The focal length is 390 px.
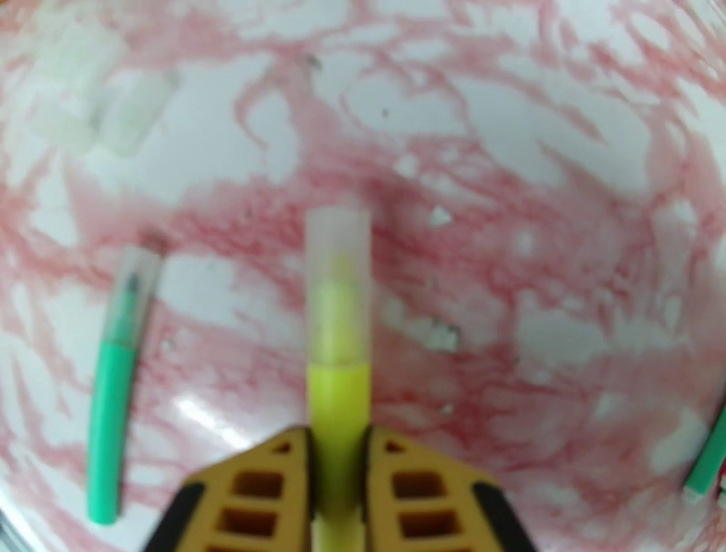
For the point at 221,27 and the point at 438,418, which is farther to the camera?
the point at 221,27

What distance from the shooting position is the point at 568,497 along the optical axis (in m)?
0.10

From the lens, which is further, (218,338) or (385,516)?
(218,338)

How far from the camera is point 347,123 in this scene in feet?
0.40

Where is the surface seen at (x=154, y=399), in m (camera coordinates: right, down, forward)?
(-0.070, 0.051, 0.121)

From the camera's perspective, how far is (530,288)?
10.9cm

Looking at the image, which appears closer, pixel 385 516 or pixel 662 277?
pixel 385 516

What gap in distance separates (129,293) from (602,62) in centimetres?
20.9

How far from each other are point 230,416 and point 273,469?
0.06 meters

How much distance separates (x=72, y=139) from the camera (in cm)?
14.2

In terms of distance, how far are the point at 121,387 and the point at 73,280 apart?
54 millimetres

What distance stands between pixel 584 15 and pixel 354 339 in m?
0.17

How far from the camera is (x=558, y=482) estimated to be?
99mm

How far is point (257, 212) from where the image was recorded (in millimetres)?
123

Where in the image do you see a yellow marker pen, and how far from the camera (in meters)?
[338, 391], 0.081 meters

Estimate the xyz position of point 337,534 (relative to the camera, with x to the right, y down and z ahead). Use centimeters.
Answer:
(-0.1, 7.3, 8.2)

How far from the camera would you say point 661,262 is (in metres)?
0.10

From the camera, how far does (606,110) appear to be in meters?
0.11
